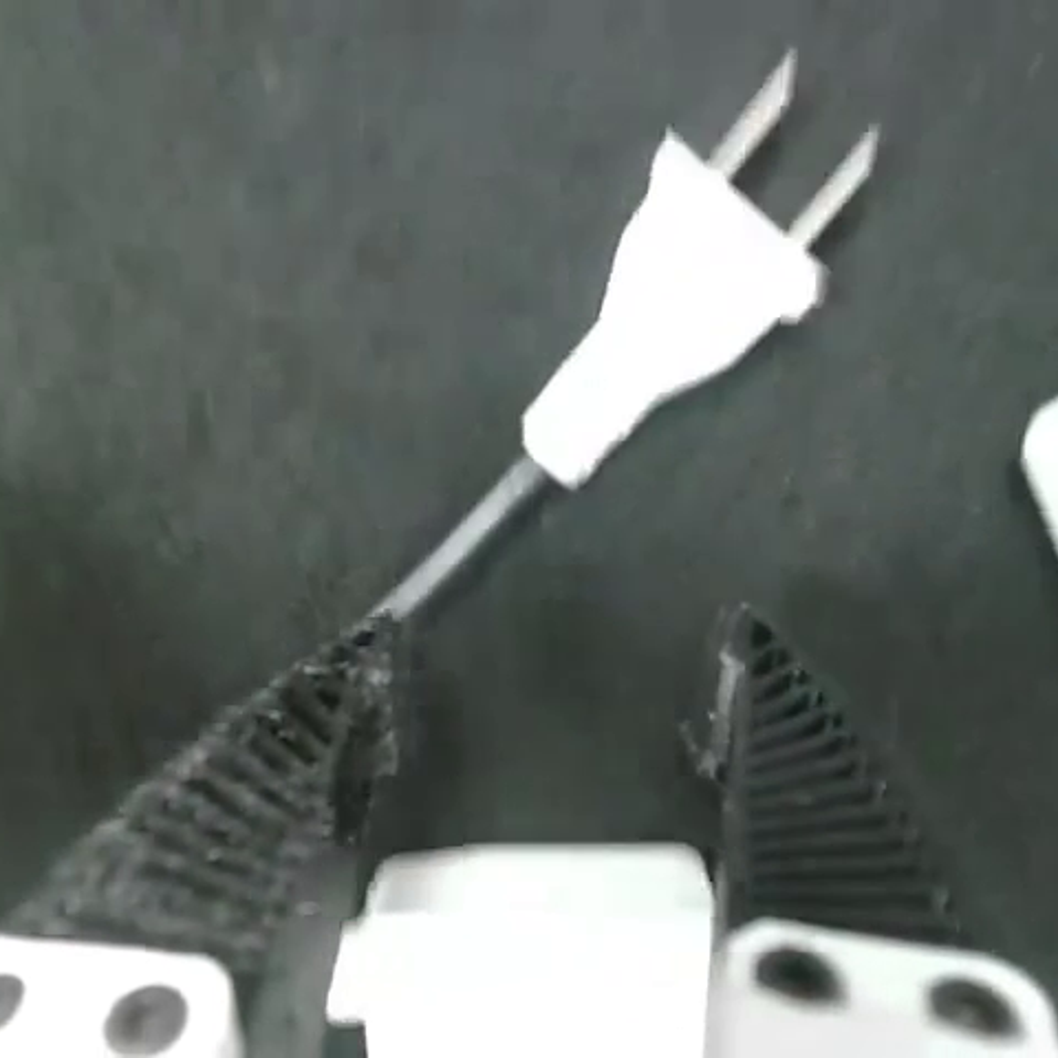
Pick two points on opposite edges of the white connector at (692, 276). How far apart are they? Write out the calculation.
True span ≈ 2.3 cm
Edges: (620, 240), (779, 320)
Apparent span = √((779 − 620)² + (320 − 240)²) = 178 px
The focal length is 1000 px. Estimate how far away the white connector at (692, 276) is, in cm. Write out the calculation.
Distance = focal length × true span ÷ apparent span = 1000 × 2.3 ÷ 178 = 12.9 cm
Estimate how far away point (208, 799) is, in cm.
9.6
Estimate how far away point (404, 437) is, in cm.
14.0
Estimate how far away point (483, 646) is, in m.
0.145
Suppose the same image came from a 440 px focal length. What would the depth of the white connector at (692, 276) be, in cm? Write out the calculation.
Distance = focal length × true span ÷ apparent span = 440 × 2.3 ÷ 178 = 5.7 cm
